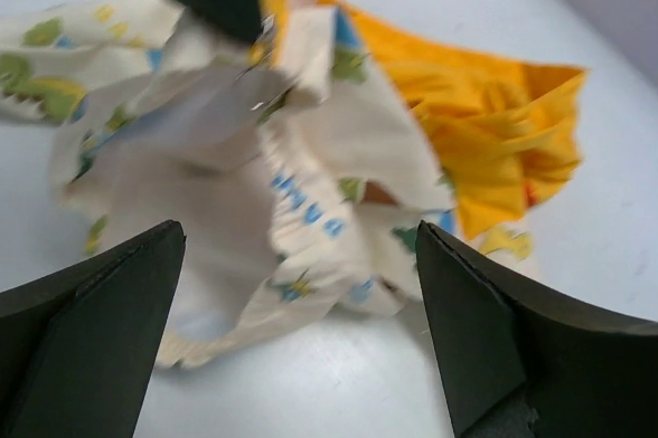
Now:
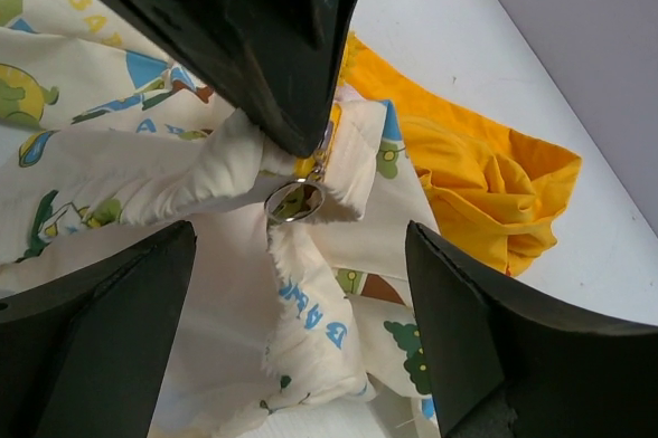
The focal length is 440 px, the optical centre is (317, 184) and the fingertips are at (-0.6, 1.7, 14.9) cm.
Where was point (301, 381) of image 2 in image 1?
[301, 261]
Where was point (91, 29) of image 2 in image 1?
[116, 35]
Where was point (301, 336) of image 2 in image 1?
[300, 226]
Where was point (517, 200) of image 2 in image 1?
[511, 114]
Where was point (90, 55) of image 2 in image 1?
[119, 58]
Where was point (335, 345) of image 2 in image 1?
[333, 236]
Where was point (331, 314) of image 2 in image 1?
[331, 212]
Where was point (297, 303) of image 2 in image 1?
[291, 197]
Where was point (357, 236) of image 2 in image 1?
[348, 144]
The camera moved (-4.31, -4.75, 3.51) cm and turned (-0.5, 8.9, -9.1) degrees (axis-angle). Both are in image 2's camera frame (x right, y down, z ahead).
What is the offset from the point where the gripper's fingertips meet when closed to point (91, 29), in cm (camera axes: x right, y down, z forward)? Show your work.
Match in image 1: (116, 35)
Lens distortion: small
With the camera's turn undone = (116, 35) rotated by (0.5, -8.9, 9.1) degrees = (56, -21)
Disparity in y = -21 - 29 = -50 px
Pixels from centre = -21 - 184 = -205 px
Depth = (focal length × move down - pixels from centre × move ahead) / disparity = (440 × (-4.75) - (-205) × 3.51) / (-50) = (-2090 - (-719.55)) / (-50) = -1370.45 / (-50) = 27.4 cm
Right of the camera ≈ -14.3 cm
Down from the camera ≈ -9.8 cm
From the fingertips = (right, down, depth) - fingertips = (-14.3, -9.8, 27.4) - (-0.6, 1.7, 14.9) = (-13.7, -11.5, 12.5) cm
Is that point where the fingertips would close? no
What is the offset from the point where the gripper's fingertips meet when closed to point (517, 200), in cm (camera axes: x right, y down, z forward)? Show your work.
Match in image 1: (511, 114)
Lens distortion: small
With the camera's turn undone = (511, 114) rotated by (0.5, -8.9, 9.1) degrees = (443, 139)
Disparity in x = 443 - 517 = -74 px
Pixels from centre = 443 - 317 = 126 px
Depth = (focal length × move right - pixels from centre × move ahead) / disparity = (440 × (-4.31) - 126 × 3.51) / (-74) = (-1896.4 - 442.26) / (-74) = -2338.66 / (-74) = 31.6 cm
Right of the camera = (x - centre x) × depth / focal length = (517 - 317) × 31.6 / 440 = 14.4 cm
Down from the camera = (y - centre y) × depth / focal length = (200 - 184) × 31.6 / 440 = 1.1 cm
From the fingertips = (right, down, depth) - fingertips = (14.4, 1.1, 31.6) - (-0.6, 1.7, 14.9) = (15.0, -0.6, 16.7) cm
Is that point where the fingertips would close? no
